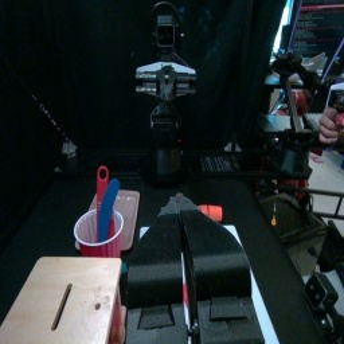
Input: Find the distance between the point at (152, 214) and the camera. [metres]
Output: 0.593 metres from the camera.
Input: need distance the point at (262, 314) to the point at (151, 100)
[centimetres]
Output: approx 67.4 centimetres
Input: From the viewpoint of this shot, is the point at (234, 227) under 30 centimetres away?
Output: No.
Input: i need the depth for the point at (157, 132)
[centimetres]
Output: Somewhere near 65.0 centimetres.
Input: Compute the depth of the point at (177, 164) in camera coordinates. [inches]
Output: 27.7 inches, roughly.
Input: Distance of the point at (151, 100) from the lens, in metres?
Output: That's 0.845 metres.
